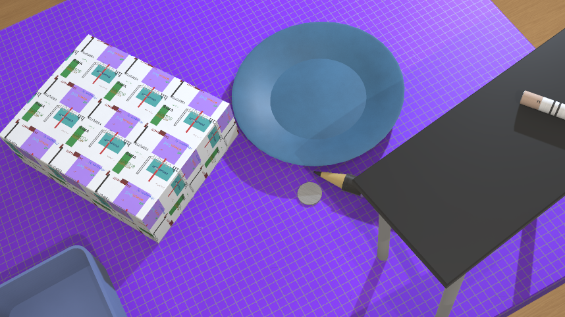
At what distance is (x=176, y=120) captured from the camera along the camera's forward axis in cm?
68.4

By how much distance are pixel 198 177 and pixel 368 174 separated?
25.4 centimetres

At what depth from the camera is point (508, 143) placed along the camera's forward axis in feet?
1.627

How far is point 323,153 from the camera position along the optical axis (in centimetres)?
70.3

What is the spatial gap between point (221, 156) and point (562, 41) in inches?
14.10

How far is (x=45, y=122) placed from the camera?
0.700 metres

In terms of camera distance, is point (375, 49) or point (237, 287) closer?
point (237, 287)

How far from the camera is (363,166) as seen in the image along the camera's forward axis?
70.7 centimetres

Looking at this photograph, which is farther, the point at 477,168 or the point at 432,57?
the point at 432,57

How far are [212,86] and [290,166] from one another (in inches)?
5.54

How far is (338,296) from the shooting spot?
644 millimetres

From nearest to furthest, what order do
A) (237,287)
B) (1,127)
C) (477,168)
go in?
(477,168) → (237,287) → (1,127)

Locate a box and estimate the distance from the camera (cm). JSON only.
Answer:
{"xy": [123, 135], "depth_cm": 68.2}

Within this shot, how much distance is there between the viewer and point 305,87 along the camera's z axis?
756mm

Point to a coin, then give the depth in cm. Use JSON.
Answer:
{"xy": [309, 193], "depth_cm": 69.6}

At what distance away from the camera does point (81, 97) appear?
711 millimetres

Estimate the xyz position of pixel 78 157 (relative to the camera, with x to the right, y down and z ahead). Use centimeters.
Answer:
(-20.4, -0.1, 67.6)

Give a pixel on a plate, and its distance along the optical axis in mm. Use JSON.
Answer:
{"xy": [318, 93], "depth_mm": 750}

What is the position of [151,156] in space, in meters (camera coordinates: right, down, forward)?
(-0.129, -0.002, 0.667)

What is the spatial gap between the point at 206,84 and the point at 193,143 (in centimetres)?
12.9
